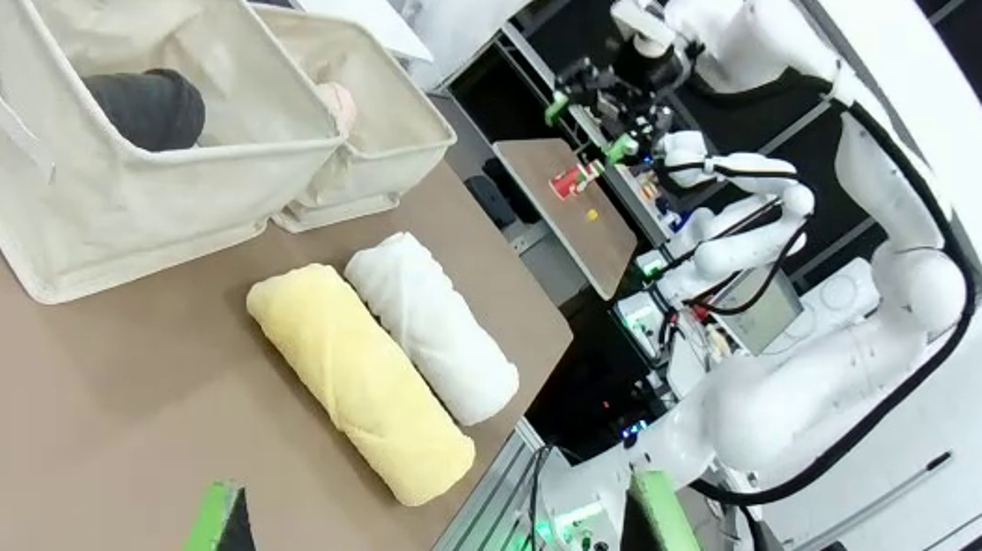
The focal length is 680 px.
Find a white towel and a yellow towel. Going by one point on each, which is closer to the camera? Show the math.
White towel: pixel (398, 277), depth ≈ 66.6 cm
Yellow towel: pixel (351, 367), depth ≈ 52.7 cm
Comparison: 52.7 < 66.6
Answer: yellow towel
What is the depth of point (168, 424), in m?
0.429
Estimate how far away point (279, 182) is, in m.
0.529
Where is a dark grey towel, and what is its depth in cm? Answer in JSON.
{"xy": [154, 109], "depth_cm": 49.6}
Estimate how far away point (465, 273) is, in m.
0.952
